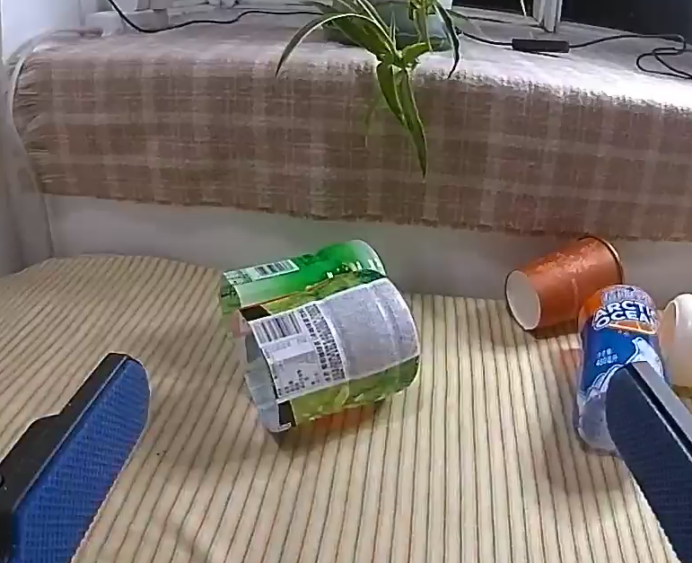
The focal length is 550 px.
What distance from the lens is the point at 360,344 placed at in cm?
32.1

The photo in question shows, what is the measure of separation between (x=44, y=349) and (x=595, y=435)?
39.5 centimetres

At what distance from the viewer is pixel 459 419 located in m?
0.360

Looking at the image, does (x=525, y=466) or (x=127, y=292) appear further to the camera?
(x=127, y=292)

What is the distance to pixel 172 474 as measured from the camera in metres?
0.303

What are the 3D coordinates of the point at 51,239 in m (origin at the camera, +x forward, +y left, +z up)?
(0.520, 0.308, 0.035)

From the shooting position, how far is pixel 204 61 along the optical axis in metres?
0.422

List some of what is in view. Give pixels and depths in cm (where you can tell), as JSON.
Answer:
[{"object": "striped mat", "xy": [371, 535], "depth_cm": 27.9}, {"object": "window ledge", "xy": [462, 143]}, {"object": "blue Arctic Ocean bottle", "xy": [617, 358]}, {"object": "green bottle", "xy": [320, 344], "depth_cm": 31.4}]

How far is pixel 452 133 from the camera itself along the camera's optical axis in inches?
17.00

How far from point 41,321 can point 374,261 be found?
280 millimetres

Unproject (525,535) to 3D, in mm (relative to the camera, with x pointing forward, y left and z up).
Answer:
(277, -98, -146)

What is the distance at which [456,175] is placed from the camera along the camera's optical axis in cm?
45.0

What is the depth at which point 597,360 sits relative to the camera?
0.330m

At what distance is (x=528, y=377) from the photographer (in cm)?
39.6

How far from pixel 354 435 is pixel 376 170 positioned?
22.0 centimetres

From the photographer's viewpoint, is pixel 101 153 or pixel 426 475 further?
pixel 101 153

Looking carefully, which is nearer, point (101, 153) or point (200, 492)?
point (200, 492)

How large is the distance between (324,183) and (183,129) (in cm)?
13.1
